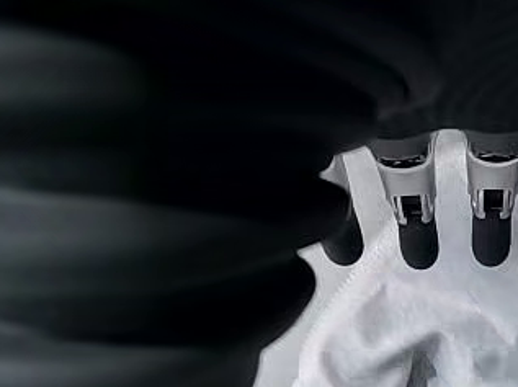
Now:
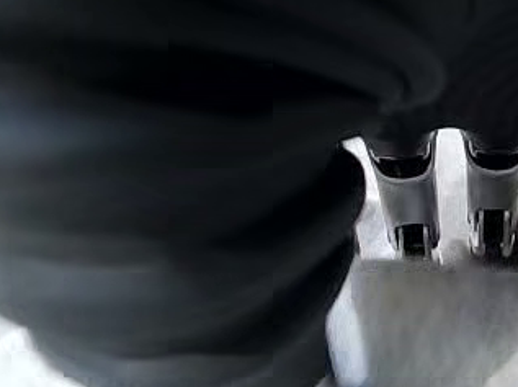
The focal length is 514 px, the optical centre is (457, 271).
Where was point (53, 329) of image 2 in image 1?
on the gripper
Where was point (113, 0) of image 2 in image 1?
on the gripper
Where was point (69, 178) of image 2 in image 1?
on the gripper
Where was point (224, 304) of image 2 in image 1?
on the gripper
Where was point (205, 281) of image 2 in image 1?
on the gripper
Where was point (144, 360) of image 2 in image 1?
on the gripper
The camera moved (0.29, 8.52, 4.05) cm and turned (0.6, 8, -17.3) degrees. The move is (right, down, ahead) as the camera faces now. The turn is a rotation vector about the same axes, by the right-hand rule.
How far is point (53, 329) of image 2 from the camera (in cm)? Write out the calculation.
In image 1: it moves with the camera, so can't triangulate
Estimated depth ≈ 6.2 cm
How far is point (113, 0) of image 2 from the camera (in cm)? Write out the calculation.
In image 1: it moves with the camera, so can't triangulate
Estimated depth ≈ 4.4 cm
